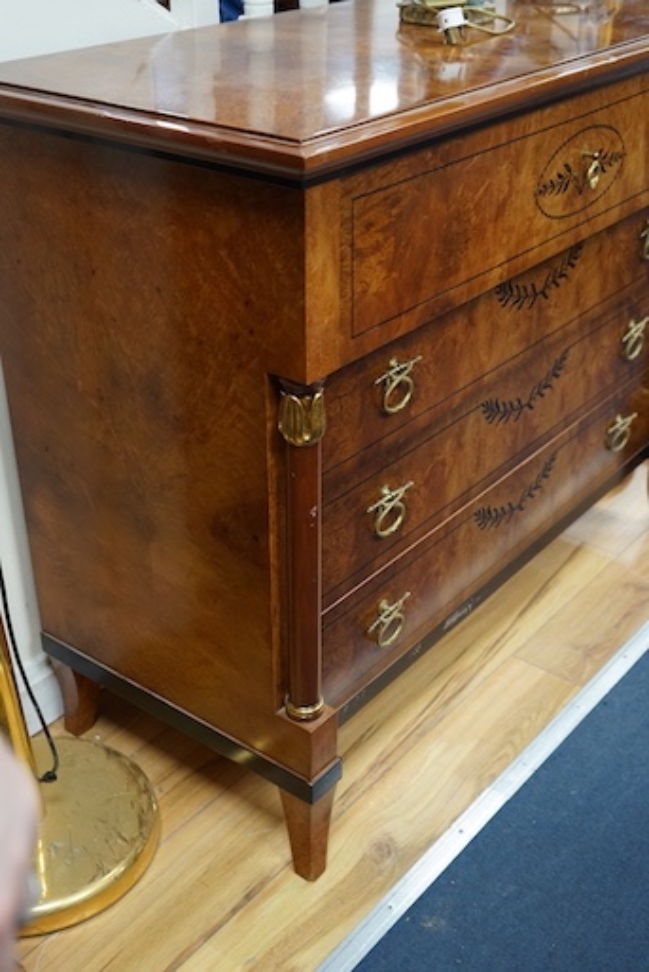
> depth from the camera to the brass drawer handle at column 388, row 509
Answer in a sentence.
The photo places the brass drawer handle at column 388, row 509 at a depth of 1.87 m.
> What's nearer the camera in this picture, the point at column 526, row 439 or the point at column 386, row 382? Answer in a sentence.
Between the point at column 526, row 439 and the point at column 386, row 382, the one more in the foreground is the point at column 386, row 382.
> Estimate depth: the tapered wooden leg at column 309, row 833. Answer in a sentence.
In this image, the depth of the tapered wooden leg at column 309, row 833 is roughly 1.92 m.
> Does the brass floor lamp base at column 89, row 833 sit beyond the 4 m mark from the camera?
No.
